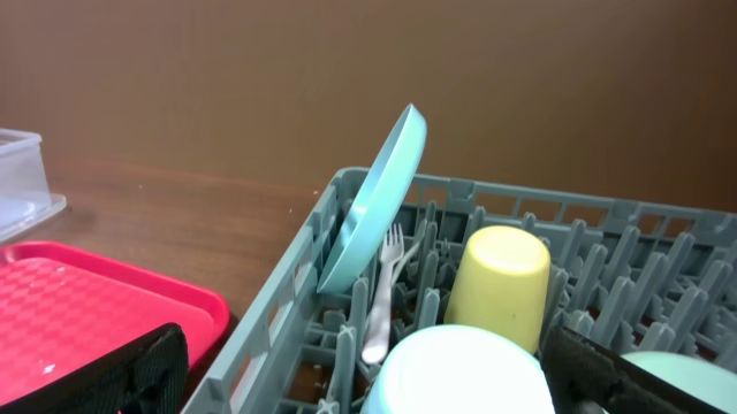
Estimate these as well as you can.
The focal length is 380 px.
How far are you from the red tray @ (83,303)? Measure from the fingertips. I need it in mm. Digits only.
380
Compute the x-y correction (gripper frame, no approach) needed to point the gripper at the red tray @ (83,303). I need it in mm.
left 272; down 161
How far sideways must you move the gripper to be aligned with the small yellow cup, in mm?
right 89
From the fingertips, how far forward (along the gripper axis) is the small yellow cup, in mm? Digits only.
132
